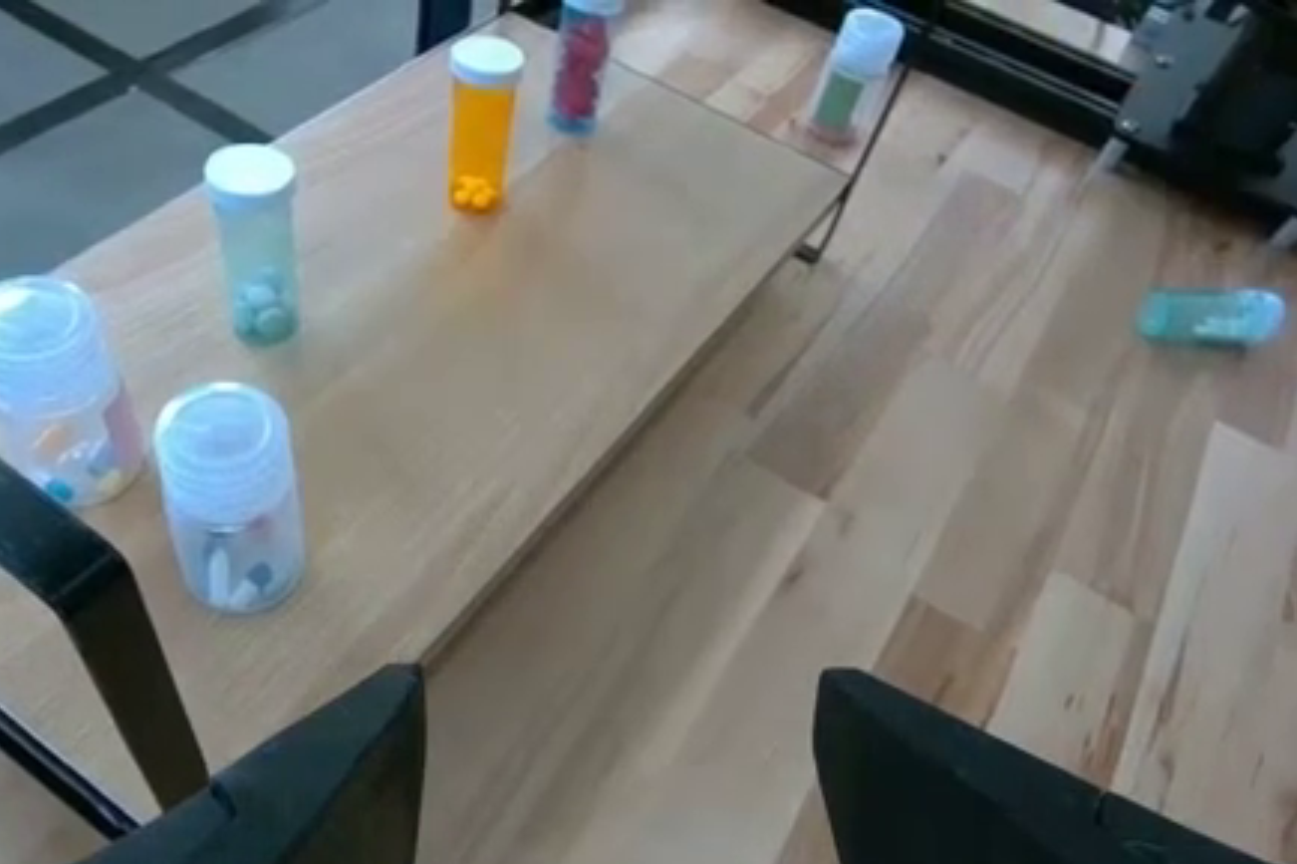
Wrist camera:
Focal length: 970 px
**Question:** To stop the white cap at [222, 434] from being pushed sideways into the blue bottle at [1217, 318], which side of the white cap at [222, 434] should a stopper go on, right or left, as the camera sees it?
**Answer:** right

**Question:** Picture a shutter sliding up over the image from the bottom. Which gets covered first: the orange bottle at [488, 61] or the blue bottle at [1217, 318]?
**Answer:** the blue bottle

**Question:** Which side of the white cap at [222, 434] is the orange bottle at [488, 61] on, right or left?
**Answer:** right

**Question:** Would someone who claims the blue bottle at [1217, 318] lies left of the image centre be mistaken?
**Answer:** yes

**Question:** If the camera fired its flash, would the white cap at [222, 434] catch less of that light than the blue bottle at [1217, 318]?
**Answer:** no

